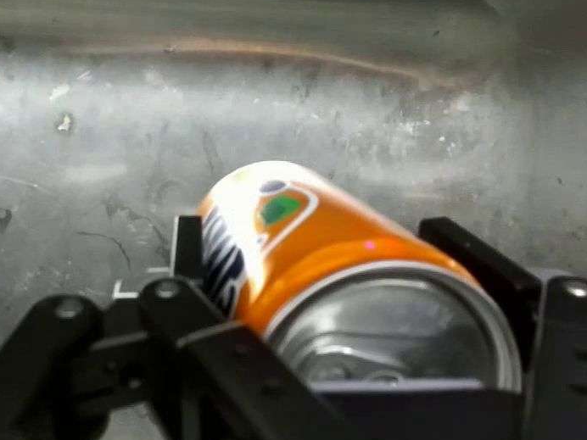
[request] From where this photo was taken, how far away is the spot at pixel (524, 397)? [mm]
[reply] Looks like 96 mm.
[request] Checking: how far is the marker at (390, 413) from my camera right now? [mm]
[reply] I can't answer that: there isn't a marker in the photo.
